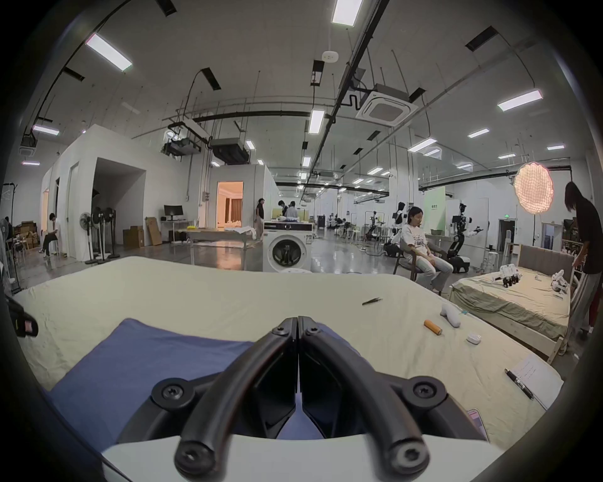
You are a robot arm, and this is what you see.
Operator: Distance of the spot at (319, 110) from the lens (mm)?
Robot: 3375mm
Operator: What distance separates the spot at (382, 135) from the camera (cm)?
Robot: 693.6cm
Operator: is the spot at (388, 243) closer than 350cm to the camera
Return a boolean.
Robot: false
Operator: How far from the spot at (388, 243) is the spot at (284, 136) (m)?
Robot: 6.882m
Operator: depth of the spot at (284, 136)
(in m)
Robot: 7.730m
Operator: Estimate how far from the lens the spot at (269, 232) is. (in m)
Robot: 2.122m
